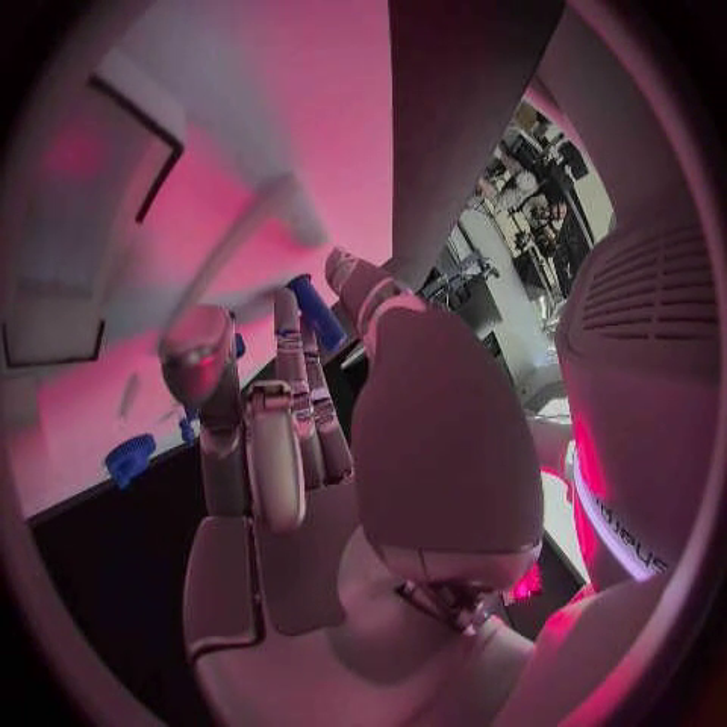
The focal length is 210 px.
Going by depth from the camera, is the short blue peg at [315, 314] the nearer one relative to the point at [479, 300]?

yes

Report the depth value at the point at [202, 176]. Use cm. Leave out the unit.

4.2

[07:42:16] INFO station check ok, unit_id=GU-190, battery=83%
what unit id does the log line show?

the unit id is GU-190.

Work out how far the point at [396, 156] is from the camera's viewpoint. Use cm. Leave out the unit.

9.0

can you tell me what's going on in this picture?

a fisheye view of a grey robot hand with jointed fingers by a blue cylinder, over a pale surface lit pink, with a cluttered room in the background.

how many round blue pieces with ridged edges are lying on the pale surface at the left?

just one

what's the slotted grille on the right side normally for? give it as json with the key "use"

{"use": "letting air flow through"}

